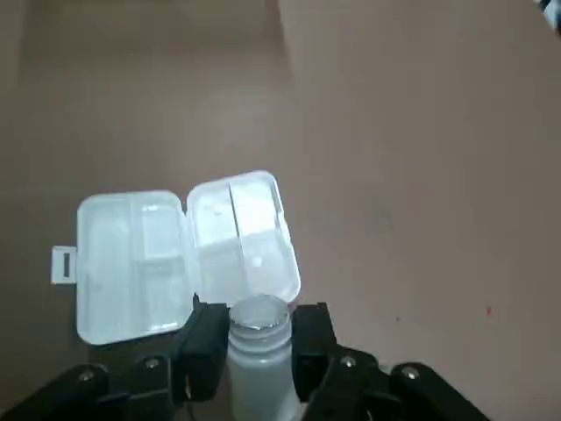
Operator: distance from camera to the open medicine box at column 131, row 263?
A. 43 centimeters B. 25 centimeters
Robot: B.
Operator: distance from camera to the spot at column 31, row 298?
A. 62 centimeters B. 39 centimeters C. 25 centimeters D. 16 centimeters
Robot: C.
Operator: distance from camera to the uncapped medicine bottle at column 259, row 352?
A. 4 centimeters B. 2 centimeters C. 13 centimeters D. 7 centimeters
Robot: C.
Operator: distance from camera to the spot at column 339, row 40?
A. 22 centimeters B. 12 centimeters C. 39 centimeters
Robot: C.
